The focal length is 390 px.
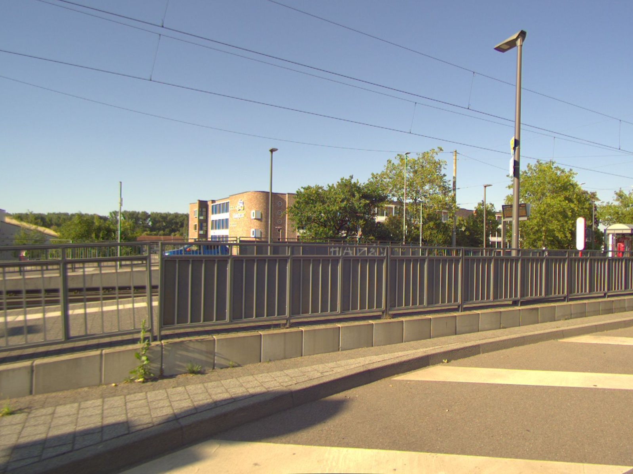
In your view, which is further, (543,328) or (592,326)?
(592,326)

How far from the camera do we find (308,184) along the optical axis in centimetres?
3579

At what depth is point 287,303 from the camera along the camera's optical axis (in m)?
4.60

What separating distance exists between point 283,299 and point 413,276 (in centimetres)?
203

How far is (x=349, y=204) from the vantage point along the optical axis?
115 ft

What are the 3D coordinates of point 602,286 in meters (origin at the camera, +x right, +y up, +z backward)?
(6.00, -1.00, -7.83)

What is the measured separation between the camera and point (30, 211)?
146 feet

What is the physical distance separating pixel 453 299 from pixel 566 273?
10.1 ft

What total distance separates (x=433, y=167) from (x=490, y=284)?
34157mm

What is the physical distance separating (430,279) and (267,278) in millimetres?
2558

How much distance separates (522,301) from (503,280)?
0.74m

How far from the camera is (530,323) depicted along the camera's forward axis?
636 centimetres

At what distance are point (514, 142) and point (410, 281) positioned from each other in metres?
3.41

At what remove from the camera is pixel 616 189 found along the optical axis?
58960mm

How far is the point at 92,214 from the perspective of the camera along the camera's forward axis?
3400 centimetres

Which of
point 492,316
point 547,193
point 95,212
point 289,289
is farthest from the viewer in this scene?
point 547,193

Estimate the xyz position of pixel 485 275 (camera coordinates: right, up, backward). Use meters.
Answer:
(2.75, -0.61, -6.19)

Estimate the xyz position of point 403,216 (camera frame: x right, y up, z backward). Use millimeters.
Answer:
(10062, 2293, -44191)

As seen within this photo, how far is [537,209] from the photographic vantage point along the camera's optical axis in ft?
147

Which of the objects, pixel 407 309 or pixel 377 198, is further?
pixel 377 198

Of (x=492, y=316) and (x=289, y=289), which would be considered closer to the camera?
(x=289, y=289)

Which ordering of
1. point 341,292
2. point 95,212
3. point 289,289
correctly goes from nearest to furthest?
point 289,289 → point 341,292 → point 95,212

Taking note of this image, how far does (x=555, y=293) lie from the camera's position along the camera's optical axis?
23.2ft
